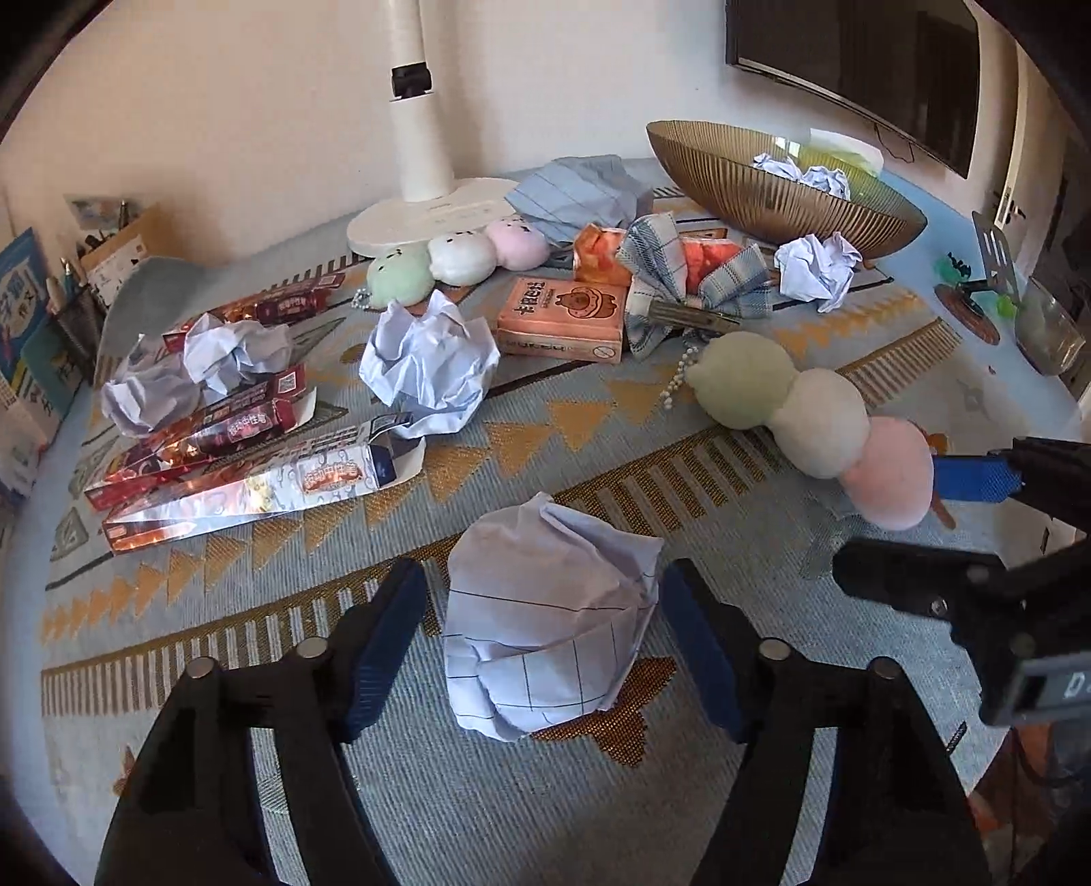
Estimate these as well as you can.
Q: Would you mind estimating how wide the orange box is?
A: 5.5cm.
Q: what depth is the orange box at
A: 17.4cm.
